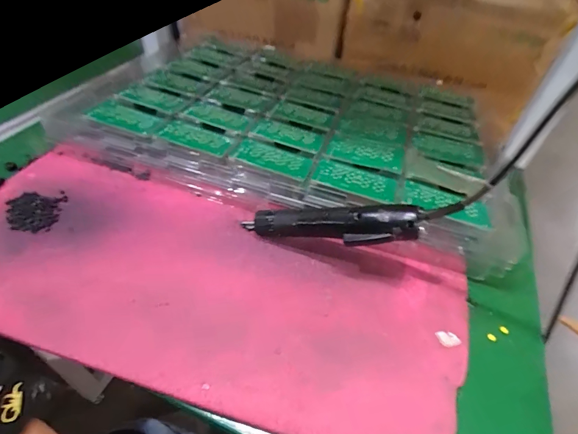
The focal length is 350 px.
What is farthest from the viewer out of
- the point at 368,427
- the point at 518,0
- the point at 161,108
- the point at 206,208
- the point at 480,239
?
the point at 518,0

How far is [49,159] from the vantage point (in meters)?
0.538

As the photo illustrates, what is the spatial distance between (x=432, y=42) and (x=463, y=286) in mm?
783

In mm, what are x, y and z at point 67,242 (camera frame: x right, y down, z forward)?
(-274, 32, 429)

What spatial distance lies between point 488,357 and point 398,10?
2.436 feet

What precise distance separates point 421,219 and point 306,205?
14.2 cm

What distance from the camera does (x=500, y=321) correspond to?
398mm

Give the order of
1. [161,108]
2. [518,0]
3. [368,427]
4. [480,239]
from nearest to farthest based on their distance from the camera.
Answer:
1. [368,427]
2. [480,239]
3. [161,108]
4. [518,0]

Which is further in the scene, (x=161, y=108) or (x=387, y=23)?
(x=387, y=23)

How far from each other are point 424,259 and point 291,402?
9.35 inches

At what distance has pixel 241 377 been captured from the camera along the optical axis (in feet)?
1.092

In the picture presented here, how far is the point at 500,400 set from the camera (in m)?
0.331

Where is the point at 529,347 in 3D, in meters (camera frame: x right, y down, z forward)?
(0.261, 0.141, 0.377)

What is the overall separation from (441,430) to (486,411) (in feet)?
0.168

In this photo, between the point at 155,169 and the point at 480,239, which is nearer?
the point at 480,239

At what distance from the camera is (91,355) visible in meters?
0.333

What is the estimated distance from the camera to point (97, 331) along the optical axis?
13.81 inches

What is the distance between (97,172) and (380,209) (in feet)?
1.359

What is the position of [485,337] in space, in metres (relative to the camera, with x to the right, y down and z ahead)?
(0.214, 0.132, 0.378)

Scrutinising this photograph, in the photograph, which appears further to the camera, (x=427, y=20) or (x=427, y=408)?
(x=427, y=20)

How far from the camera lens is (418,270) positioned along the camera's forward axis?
426mm

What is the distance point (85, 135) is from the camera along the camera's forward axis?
20.87 inches

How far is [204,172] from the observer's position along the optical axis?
48.1 centimetres
